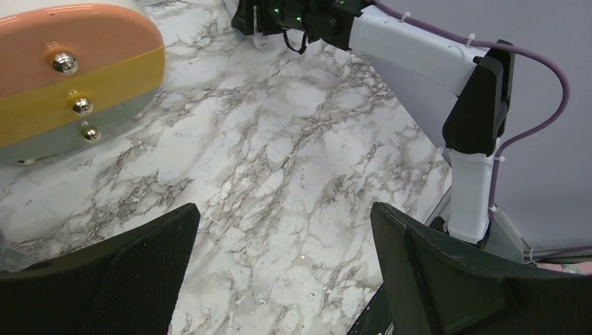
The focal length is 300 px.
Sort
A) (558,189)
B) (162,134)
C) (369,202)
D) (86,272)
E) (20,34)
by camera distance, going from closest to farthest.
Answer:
(86,272) → (20,34) → (162,134) → (369,202) → (558,189)

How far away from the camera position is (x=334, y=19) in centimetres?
44.0

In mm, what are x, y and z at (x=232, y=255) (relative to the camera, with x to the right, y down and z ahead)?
(-109, 136, 492)

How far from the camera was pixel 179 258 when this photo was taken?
0.126m

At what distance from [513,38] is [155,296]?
2.501 ft

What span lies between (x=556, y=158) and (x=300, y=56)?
62.3 cm

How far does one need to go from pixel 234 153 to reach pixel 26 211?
301 millimetres

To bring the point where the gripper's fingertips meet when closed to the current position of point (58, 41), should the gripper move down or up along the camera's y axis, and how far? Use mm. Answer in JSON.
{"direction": "up", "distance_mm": 134}

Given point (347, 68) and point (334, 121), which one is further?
point (347, 68)

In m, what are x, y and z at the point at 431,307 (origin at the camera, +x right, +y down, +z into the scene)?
(0.038, 0.040, 0.087)

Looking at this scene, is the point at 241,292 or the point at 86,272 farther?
the point at 241,292

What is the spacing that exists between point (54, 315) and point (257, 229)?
469mm

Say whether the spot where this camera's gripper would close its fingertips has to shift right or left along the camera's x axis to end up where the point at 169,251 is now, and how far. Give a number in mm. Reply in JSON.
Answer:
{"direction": "left", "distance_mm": 42}

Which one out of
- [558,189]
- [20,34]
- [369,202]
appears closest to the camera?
[20,34]

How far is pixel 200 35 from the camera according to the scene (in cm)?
60.1

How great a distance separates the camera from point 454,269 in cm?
7.4

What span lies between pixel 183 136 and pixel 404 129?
1.752 feet

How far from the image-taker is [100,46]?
0.300 m

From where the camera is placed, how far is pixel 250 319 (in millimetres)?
472

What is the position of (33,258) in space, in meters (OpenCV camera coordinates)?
(-0.340, 0.112, 0.385)

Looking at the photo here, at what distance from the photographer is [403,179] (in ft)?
2.333

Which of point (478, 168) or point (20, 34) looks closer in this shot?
point (20, 34)

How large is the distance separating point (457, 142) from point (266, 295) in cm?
37.6

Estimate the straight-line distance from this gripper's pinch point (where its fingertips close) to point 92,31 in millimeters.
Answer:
273

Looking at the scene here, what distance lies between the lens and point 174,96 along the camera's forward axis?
537mm

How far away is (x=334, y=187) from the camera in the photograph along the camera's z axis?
0.621 meters

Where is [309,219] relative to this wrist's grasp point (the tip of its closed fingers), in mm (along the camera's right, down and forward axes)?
(28, 72, 423)
